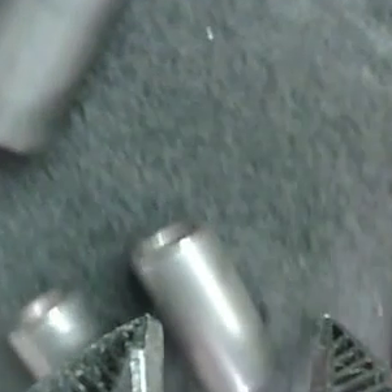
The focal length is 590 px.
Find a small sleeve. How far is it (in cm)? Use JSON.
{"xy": [52, 330], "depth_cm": 12.9}
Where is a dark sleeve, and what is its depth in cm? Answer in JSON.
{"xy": [205, 313], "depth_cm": 12.3}
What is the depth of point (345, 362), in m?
0.11
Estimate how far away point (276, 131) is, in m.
0.12
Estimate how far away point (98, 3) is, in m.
0.10
